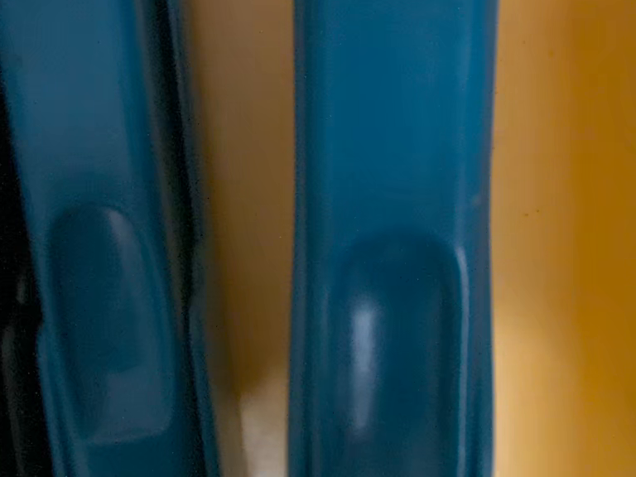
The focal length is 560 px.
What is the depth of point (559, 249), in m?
0.129
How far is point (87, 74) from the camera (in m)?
0.080
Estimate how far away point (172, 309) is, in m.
0.087
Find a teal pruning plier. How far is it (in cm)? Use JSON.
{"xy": [392, 159], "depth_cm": 6.1}
